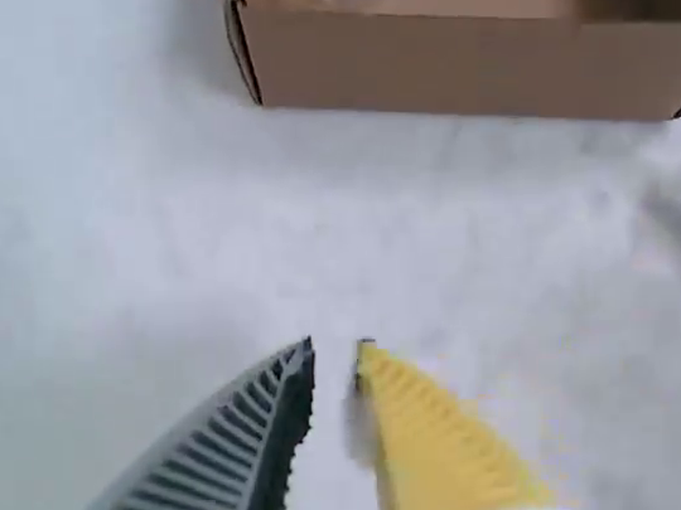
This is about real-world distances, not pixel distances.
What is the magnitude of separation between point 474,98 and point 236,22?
87 mm

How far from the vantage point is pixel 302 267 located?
0.630 feet

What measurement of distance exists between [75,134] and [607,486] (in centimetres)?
21.3

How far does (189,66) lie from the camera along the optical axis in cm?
22.0

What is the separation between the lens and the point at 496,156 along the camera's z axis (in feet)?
0.668

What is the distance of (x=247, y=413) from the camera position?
0.103 meters

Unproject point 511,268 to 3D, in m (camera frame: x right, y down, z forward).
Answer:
(0.057, 0.005, 0.190)

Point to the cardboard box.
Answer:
[482, 61]

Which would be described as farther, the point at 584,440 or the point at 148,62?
the point at 148,62

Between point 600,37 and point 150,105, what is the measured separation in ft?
0.513

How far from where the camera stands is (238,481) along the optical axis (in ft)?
0.285

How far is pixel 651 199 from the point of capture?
7.72 inches

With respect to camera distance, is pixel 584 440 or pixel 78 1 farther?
pixel 78 1

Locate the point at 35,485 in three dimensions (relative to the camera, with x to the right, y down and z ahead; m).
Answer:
(-0.089, 0.068, 0.172)

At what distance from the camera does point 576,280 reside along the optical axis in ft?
0.616

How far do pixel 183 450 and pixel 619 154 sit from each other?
18.0cm

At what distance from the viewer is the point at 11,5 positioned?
23.0cm
